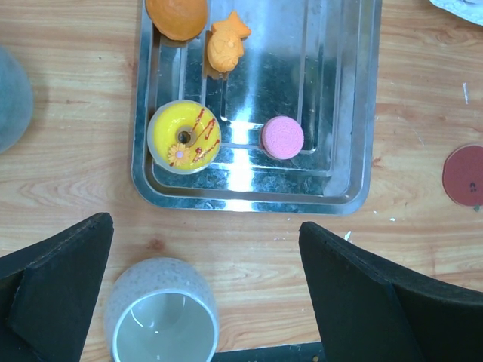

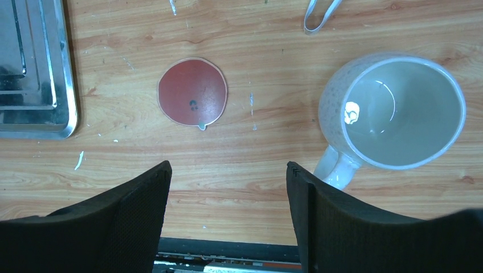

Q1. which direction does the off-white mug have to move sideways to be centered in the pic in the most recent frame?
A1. Left

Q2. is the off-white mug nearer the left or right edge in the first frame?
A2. Left

